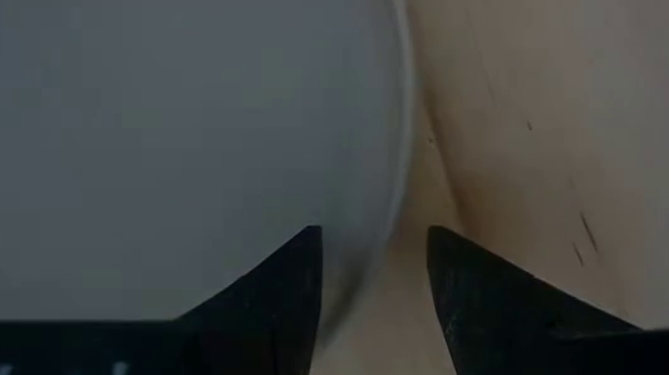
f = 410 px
From the hand's current position, the plate near (156, 110) is to the left.
To point straight at the plate near (156, 110), the robot's hand shifts in its camera picture up.
Measured along the approach axis, the fingertips are short of the plate near (156, 110) by 0.027 meters.
